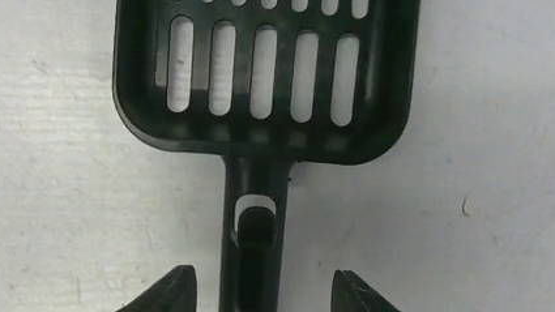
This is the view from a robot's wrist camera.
State whether the black slotted scoop appears left or right of the gripper.
(A) right
(B) left
Answer: B
If the hand keeps moving straight where it points, how far until the fingertips are level with the black slotted scoop?
(A) 0.087 metres
(B) 0.062 metres
(C) 0.031 metres
(D) 0.044 metres
Answer: A
